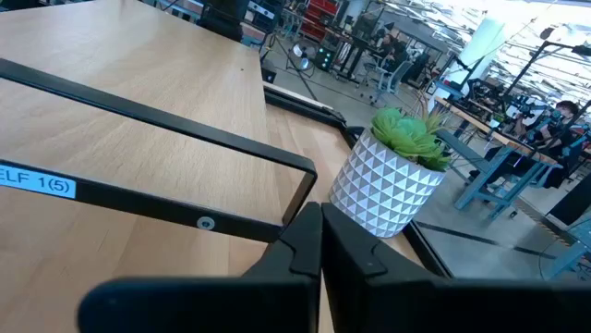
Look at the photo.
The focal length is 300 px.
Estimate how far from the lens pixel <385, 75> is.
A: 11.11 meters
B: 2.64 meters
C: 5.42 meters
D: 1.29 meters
C

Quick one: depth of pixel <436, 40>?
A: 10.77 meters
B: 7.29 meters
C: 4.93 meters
C

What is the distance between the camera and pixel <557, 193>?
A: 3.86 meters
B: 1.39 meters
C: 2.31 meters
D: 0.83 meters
A

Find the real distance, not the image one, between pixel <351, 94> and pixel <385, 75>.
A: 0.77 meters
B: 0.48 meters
A

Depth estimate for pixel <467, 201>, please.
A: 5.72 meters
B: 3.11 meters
B

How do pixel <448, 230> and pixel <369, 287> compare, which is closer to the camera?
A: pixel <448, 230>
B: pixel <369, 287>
B

